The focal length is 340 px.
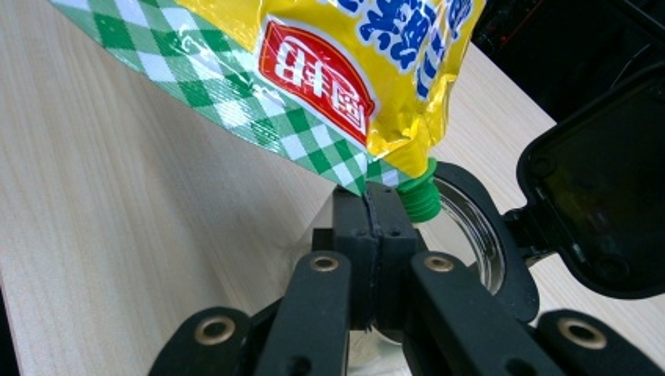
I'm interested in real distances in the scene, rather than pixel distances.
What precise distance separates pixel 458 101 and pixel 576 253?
0.994 feet

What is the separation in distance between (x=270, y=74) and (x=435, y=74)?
0.076 m

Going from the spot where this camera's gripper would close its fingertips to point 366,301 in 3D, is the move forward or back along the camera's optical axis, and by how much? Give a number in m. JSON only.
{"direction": "back", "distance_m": 0.033}

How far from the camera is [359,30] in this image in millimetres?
89

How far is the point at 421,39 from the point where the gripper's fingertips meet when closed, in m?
0.063

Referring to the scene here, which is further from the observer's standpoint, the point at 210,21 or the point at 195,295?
the point at 195,295

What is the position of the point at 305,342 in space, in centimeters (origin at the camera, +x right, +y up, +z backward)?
(-0.4, -2.3, -5.1)

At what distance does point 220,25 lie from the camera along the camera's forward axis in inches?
2.88

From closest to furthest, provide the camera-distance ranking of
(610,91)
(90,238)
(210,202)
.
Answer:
(610,91) < (90,238) < (210,202)

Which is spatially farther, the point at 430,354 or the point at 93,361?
the point at 93,361

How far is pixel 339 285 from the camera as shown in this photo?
0.209 feet

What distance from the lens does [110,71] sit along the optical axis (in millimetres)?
219

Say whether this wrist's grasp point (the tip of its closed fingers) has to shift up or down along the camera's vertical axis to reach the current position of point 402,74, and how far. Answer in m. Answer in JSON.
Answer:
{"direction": "up", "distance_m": 0.043}

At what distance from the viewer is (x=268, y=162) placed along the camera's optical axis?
227mm

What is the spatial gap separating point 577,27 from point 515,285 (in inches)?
72.19

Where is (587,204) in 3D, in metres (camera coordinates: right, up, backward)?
(0.097, -0.006, -0.129)

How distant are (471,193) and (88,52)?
0.248 metres

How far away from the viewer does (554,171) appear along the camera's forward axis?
13.6cm

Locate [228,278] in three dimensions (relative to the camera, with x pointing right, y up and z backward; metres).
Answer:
(-0.052, -0.046, -0.171)

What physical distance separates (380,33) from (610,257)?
11.5 centimetres

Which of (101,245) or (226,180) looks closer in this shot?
(101,245)

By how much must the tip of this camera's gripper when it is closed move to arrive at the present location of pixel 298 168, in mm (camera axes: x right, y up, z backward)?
(-32, 20, -123)

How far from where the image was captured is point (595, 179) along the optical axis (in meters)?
0.127

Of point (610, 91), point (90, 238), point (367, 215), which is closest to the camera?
point (367, 215)

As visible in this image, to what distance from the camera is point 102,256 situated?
154 millimetres

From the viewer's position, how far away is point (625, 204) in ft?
0.397
